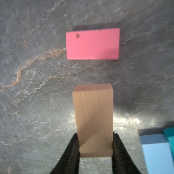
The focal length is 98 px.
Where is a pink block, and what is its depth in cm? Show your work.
Position in the image: (92, 44)
Endpoints: (66, 43), (119, 43)
Size in the image = 119 − 66 = 53 px
True size ≈ 6.0 cm
Depth = focal length × true size ÷ size in the image = 98 × 6.0 ÷ 53 = 11.1 cm
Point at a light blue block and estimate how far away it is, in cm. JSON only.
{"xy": [155, 152], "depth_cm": 11.4}
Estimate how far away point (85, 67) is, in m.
0.13
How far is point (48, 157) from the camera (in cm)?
17.5
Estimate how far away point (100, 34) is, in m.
0.10
